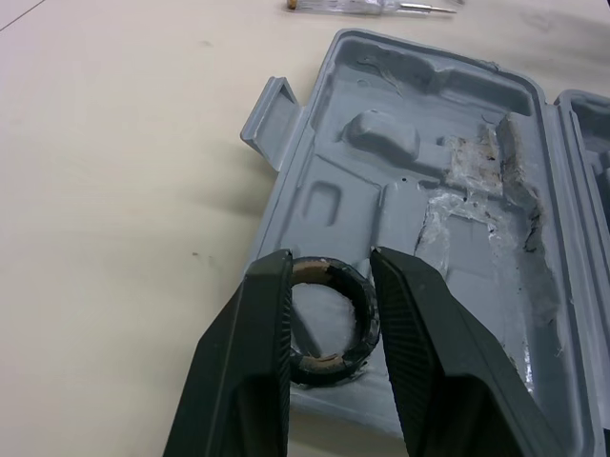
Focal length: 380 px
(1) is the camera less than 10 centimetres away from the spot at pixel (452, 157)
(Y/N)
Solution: N
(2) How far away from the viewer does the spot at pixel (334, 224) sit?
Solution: ~15.1 centimetres
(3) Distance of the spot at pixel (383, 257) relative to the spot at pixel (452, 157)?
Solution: ~11.7 centimetres
